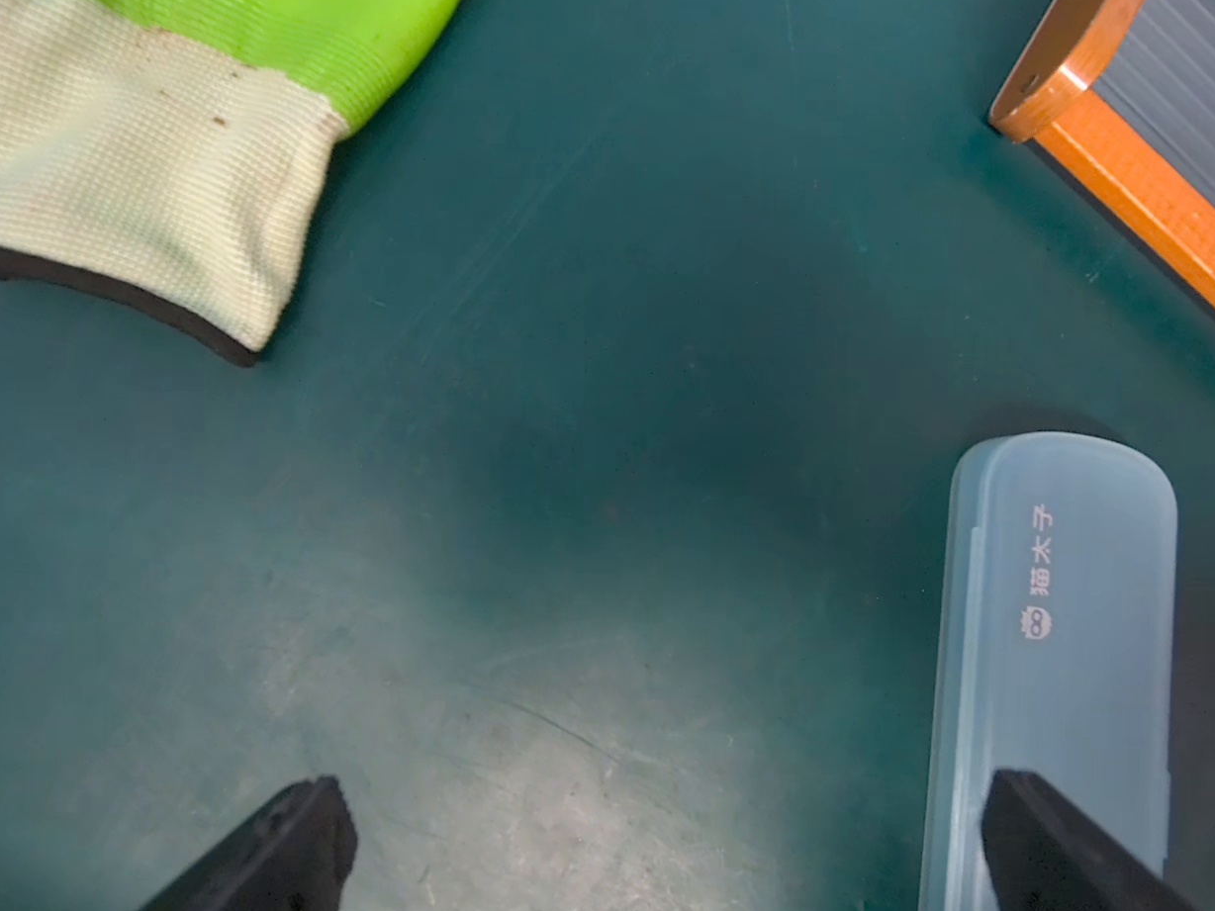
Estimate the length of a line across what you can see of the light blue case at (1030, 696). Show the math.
True span ≈ 7.5 cm
Endpoints: (937, 689), (1169, 707)
Apparent span = √((1169 − 937)² + (707 − 689)²) = 233 px
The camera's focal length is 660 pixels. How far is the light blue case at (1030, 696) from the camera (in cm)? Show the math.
Depth = focal length × true span ÷ apparent span = 660 × 7.5 ÷ 233 = 21.2 cm
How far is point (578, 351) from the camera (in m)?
0.19
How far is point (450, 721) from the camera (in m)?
0.18
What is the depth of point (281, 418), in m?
0.17
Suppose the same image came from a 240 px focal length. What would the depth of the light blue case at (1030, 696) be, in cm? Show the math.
Depth = focal length × true span ÷ apparent span = 240 × 7.5 ÷ 233 = 7.7 cm
